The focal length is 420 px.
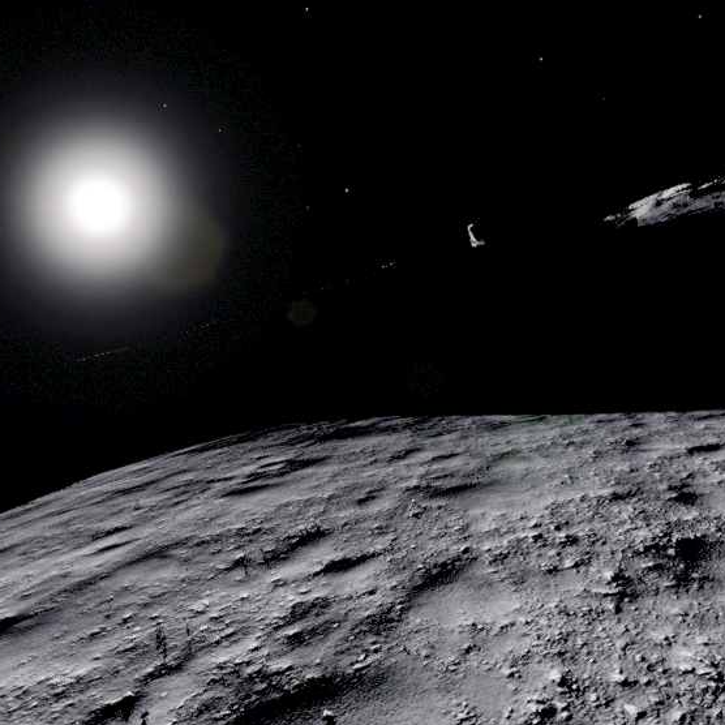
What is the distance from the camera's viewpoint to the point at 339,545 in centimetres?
534

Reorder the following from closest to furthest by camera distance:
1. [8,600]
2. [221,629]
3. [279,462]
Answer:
1. [221,629]
2. [8,600]
3. [279,462]

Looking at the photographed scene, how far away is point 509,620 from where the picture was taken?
3.34m

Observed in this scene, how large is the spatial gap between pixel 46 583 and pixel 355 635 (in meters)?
4.78

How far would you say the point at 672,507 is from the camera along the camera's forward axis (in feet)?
15.9

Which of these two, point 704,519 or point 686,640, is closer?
point 686,640

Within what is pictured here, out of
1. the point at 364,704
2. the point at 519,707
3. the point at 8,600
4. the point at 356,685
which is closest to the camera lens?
the point at 519,707

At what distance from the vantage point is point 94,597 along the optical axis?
4983 mm

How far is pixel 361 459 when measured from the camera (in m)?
9.33

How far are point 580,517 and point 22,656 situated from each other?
19.5 ft

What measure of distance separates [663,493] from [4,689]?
7.01 metres

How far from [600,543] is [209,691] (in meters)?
3.71

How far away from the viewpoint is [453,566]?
432cm

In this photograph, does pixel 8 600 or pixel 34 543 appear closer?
pixel 8 600

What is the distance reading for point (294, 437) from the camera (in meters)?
13.2

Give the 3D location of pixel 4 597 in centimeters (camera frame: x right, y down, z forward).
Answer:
(-467, 311, 548)

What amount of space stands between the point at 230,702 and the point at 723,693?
3014 mm

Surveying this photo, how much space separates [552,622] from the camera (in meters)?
3.22

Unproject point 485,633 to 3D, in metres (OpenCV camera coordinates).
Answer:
(0.92, 2.06, 3.24)

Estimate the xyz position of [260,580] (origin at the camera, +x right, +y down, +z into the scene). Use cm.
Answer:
(-116, 249, 476)

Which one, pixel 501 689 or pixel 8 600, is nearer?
pixel 501 689

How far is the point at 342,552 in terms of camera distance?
5148mm

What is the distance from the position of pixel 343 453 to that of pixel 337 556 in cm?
508
